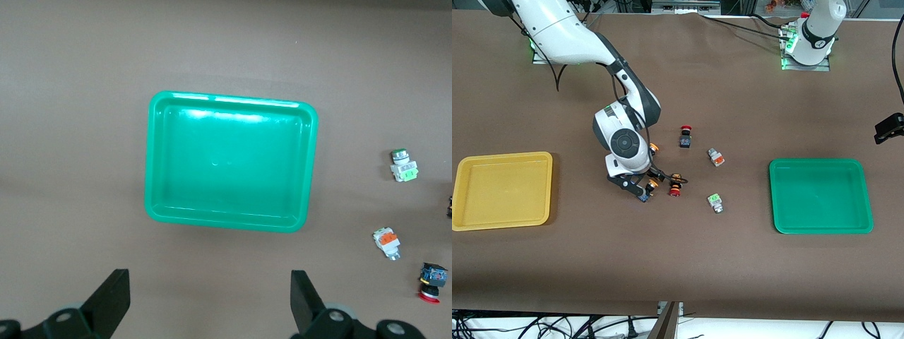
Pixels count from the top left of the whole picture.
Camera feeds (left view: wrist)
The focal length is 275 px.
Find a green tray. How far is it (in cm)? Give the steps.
Pixel: (226, 163)
Opposite edges: (146, 155), (313, 169)
Size in pixels = sqrt((313 - 146)^2 + (169 - 155)^2) = 168 px
Real size: about 33.0 cm
Depth = focal length * real size / size in pixels = 275 * 33.0 / 168 = 54.0 cm
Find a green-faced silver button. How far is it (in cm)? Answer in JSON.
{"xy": [404, 169], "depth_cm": 54.1}
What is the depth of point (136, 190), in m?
0.583
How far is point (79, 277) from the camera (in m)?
0.611
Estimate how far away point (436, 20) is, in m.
0.527
